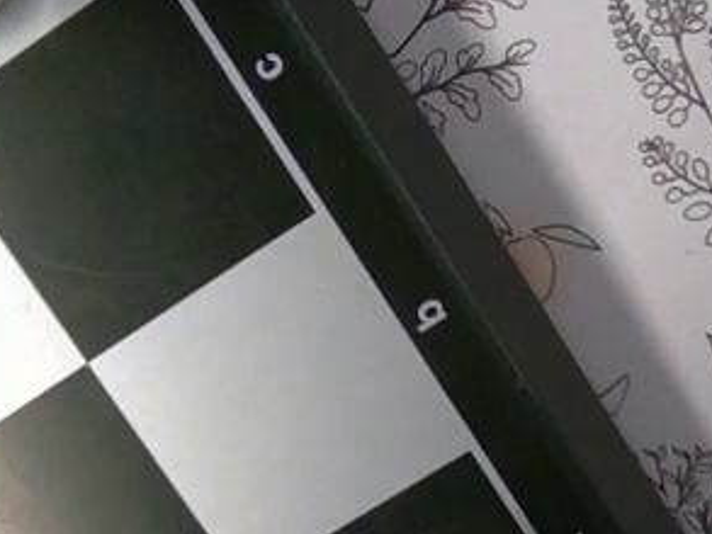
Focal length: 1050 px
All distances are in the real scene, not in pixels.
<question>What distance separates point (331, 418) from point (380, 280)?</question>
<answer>0.7 inches</answer>
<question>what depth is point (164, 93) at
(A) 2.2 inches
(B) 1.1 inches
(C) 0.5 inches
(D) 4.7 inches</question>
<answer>D</answer>
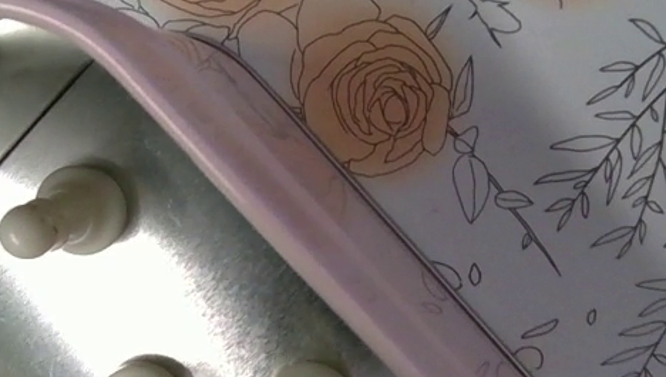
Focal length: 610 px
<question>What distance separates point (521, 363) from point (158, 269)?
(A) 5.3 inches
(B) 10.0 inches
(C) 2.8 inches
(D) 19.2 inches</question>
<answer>C</answer>
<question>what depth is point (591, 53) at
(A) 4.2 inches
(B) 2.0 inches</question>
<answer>A</answer>
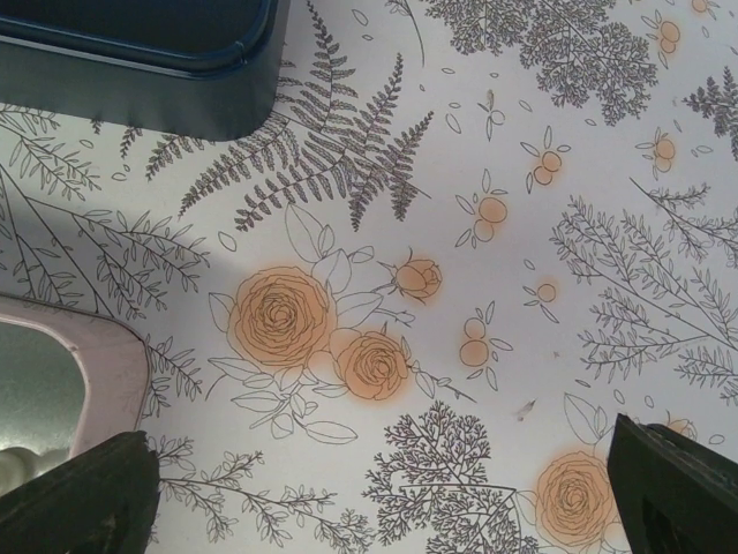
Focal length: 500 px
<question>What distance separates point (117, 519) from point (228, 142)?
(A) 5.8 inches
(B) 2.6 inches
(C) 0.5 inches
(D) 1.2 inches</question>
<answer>A</answer>
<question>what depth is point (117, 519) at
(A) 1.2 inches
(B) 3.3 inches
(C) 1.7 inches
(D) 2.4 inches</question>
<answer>B</answer>
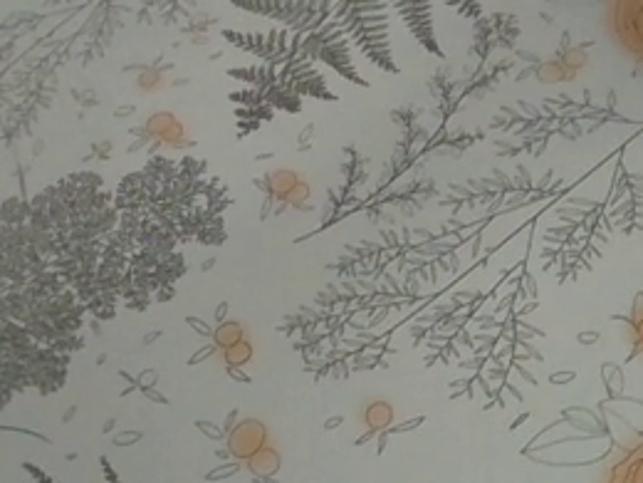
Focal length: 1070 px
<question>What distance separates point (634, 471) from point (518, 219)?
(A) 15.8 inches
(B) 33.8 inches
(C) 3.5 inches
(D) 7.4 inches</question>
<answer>C</answer>
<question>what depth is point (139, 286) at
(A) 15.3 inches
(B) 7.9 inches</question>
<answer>A</answer>
